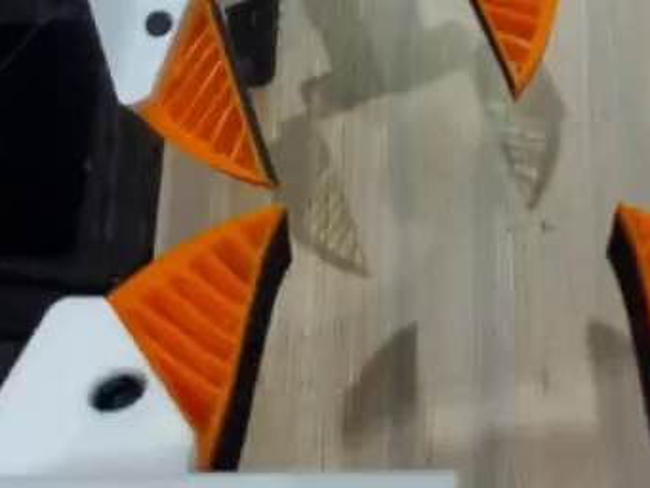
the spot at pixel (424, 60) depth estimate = 426 mm
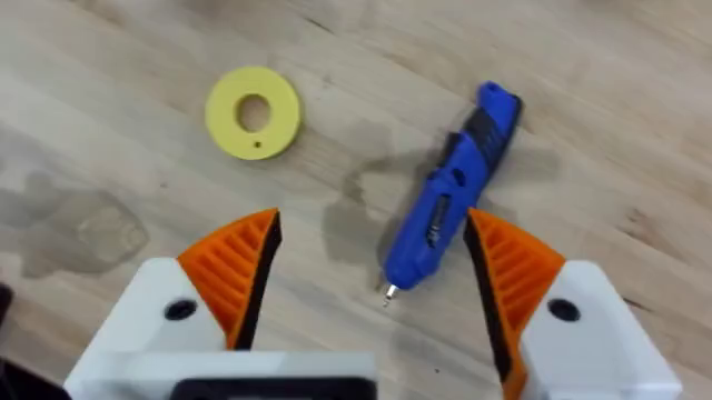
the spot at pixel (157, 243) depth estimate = 415 mm
